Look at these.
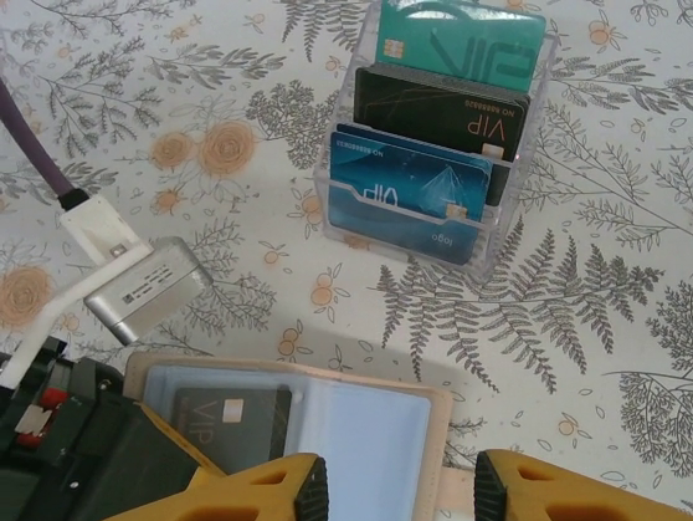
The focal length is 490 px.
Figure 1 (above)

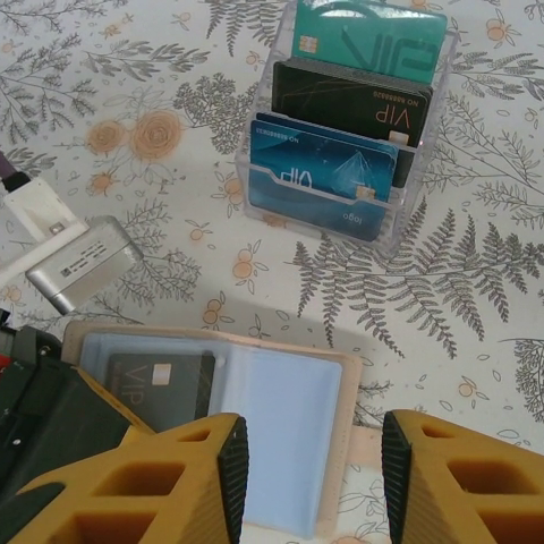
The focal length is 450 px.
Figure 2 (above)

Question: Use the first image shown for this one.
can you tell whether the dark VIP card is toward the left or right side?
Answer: right

